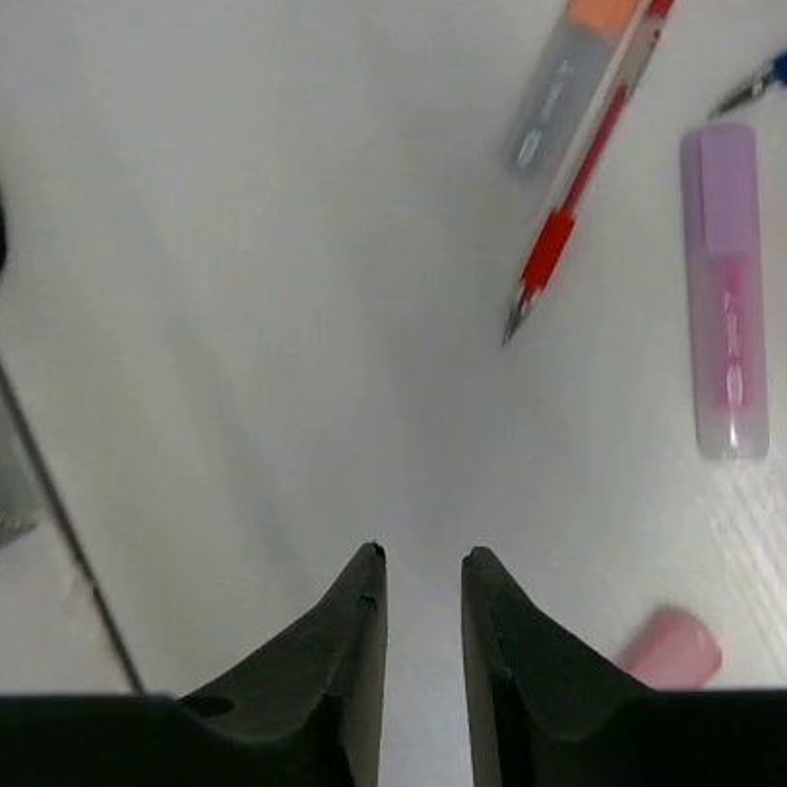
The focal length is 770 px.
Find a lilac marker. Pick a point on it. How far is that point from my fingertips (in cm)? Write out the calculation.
Where the fingertips would meet: at (424, 560), depth ≈ 14.9 cm
Lilac marker: at (720, 154), depth ≈ 26.1 cm
Ahead = object depth − fingertip depth = 26.1 − 14.9 = 11.2 cm
Right of the fingertips ≈ 10.0 cm
Down from the fingertips ≈ -12.3 cm
Straight-line distance = √(ahead² + right² + down²) = √(11.2² + 10.0² + (-12.3)²) = 19.4 cm
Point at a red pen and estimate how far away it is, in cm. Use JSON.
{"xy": [551, 241], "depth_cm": 28.6}
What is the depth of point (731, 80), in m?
0.270
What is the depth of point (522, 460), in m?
0.301
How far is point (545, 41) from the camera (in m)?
0.285
